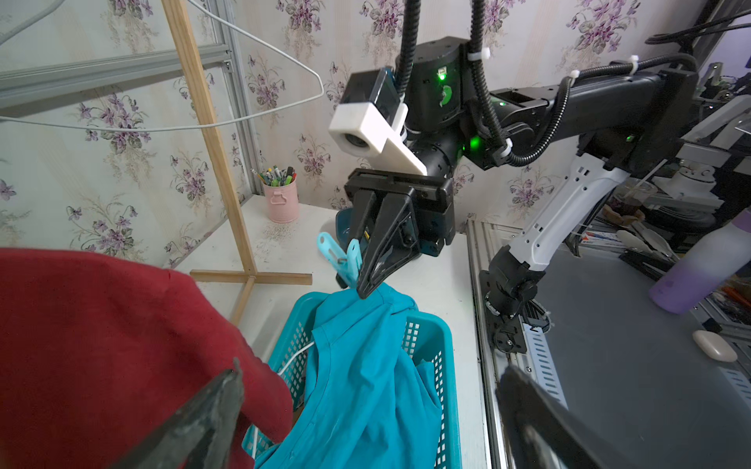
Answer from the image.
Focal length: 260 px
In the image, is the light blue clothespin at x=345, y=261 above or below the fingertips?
above
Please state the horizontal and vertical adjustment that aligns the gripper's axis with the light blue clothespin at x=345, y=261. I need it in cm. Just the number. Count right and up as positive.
(-2.0, -2.6)
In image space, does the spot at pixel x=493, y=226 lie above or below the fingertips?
above
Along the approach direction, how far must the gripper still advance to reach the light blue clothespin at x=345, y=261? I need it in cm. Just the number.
11.4
